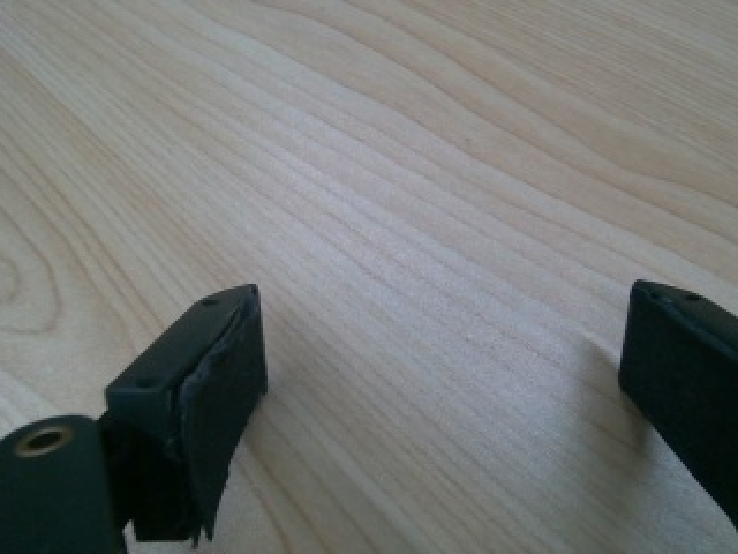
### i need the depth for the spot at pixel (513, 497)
It's about 9.3 centimetres away.

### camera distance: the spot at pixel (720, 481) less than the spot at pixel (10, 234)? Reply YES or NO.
YES.

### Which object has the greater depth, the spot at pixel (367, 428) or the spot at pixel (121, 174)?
The spot at pixel (121, 174), by depth.

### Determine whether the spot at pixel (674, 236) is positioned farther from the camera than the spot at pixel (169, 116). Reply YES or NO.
NO.

